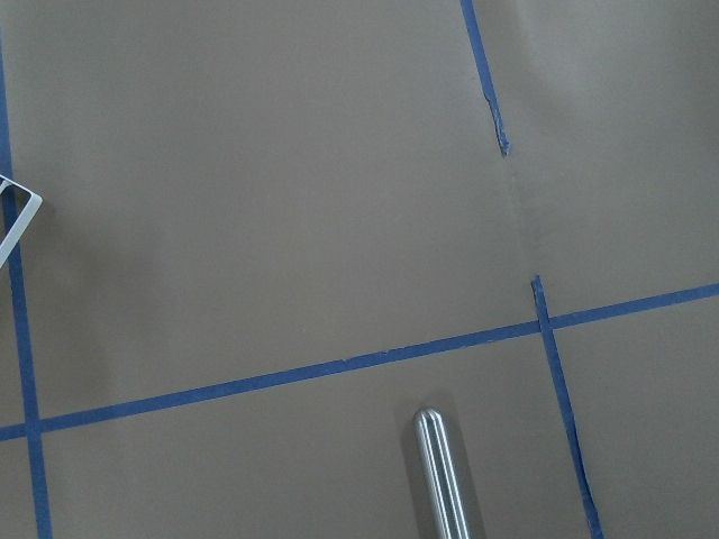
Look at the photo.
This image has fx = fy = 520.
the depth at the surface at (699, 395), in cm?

Roughly 42.9 cm

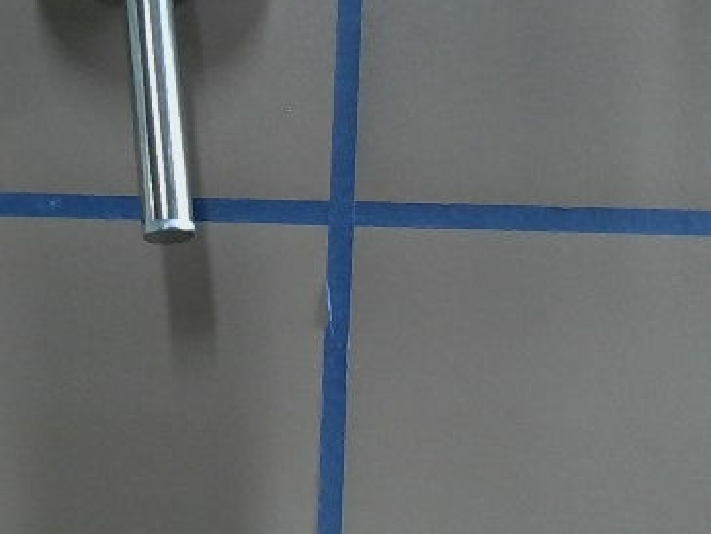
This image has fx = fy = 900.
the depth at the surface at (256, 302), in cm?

Roughly 36.5 cm

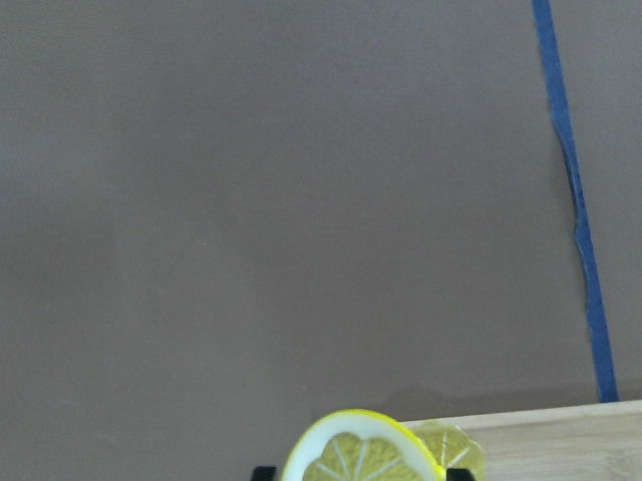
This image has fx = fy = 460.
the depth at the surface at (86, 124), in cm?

Roughly 30.6 cm

